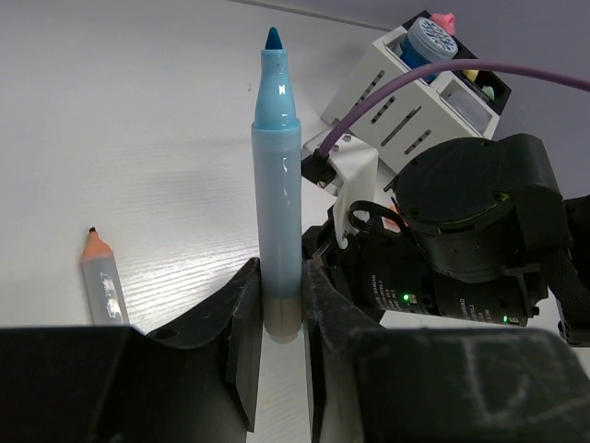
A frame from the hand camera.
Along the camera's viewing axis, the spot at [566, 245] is 17.0 cm out.
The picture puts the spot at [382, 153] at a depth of 50.1 cm.
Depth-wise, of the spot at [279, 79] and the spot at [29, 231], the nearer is the spot at [279, 79].
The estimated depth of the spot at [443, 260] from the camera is 18.3 cm.
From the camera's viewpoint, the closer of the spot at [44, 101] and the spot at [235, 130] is the spot at [44, 101].
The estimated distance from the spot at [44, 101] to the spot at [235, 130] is 19.1 cm.
